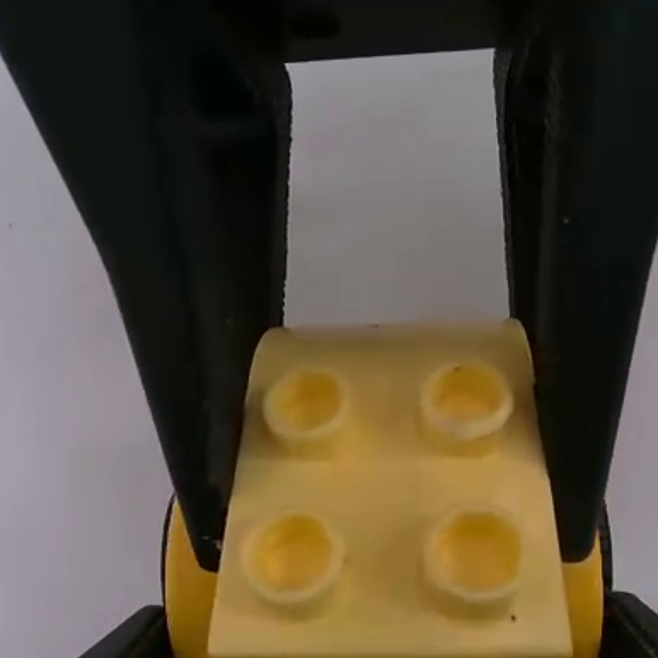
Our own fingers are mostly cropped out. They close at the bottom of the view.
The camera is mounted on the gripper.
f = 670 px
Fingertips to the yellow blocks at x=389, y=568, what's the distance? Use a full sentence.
Measured from the fingertips, the yellow blocks at x=389, y=568 is 3.4 centimeters away.

